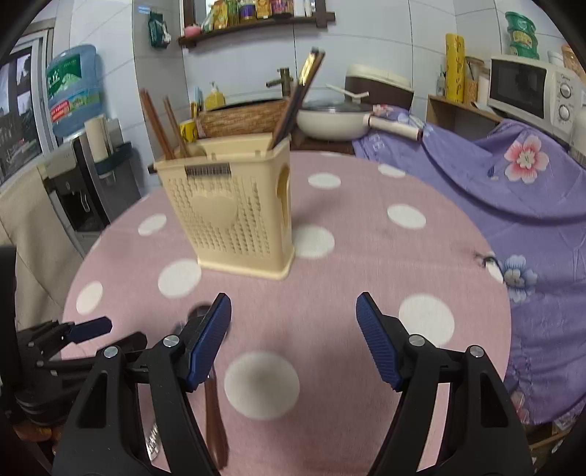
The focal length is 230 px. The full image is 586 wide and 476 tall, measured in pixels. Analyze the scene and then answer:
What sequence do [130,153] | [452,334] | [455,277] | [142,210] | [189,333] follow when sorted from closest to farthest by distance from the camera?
[189,333] → [452,334] → [455,277] → [142,210] → [130,153]

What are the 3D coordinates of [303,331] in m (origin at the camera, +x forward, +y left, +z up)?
(0.216, -0.011, -0.098)

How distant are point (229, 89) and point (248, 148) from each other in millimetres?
1006

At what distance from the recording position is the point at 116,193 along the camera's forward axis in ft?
2.434

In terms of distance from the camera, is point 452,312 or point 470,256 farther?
point 470,256

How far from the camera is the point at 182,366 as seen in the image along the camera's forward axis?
0.064 meters

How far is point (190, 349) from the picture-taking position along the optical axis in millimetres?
70

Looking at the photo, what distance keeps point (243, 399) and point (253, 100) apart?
3.681 ft

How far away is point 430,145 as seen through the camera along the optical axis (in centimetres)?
56.2

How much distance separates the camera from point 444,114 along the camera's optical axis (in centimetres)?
88.6

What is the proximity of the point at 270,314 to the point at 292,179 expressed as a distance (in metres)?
0.331

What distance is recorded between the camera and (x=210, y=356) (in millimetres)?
81

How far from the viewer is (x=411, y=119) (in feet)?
1.917

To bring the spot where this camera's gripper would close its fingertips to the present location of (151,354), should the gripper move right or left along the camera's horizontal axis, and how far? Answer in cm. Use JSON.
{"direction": "left", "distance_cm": 5.2}

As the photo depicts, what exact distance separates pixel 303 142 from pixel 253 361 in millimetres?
708

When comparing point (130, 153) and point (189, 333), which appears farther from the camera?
point (130, 153)

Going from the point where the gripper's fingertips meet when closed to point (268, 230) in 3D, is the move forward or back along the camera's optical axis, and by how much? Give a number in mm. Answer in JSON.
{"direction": "forward", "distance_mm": 99}

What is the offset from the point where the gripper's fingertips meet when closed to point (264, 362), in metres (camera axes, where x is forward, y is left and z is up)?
(0.062, 0.028, -0.085)

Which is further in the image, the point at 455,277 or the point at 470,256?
the point at 470,256

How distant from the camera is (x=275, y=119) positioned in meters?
0.721

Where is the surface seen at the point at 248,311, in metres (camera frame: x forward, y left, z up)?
(0.240, 0.049, -0.084)

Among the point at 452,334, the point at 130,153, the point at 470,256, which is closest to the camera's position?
the point at 452,334

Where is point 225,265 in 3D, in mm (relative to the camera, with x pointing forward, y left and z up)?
(288, 88, -39)

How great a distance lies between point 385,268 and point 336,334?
0.114 metres

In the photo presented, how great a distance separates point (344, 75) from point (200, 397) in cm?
123.0

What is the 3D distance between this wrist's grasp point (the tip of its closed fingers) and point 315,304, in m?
0.122

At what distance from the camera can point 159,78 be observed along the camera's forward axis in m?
0.701
